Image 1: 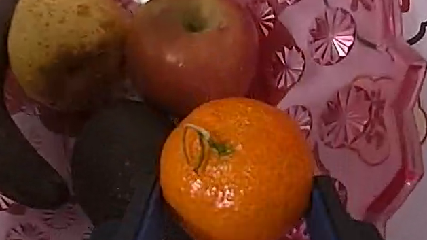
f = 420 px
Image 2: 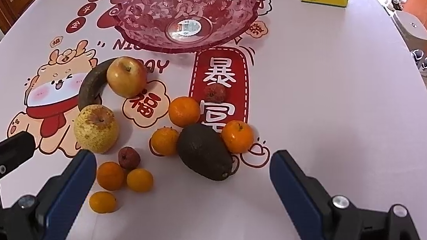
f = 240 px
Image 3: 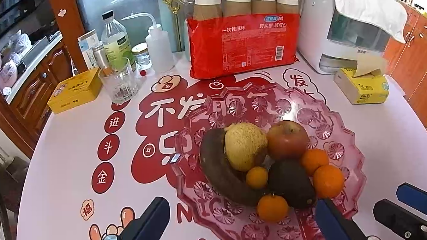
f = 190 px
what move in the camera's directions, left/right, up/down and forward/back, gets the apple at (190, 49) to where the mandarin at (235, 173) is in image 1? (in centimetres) 2.0cm to the right, 3.6cm down, 8.0cm back
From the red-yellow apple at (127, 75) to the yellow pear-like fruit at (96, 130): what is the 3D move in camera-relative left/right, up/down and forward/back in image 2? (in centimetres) 3.0cm to the left, 7.5cm down, 5.7cm back
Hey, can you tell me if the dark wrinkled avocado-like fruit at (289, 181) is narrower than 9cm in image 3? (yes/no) yes
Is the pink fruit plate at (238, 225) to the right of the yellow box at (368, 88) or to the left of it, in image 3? left
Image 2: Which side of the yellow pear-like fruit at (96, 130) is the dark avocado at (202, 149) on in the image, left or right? right
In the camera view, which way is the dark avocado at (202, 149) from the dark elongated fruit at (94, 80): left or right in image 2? right
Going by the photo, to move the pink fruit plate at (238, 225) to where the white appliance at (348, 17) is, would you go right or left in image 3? right
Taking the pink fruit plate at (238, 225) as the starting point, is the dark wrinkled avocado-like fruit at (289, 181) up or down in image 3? up
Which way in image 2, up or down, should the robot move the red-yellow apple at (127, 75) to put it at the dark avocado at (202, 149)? down
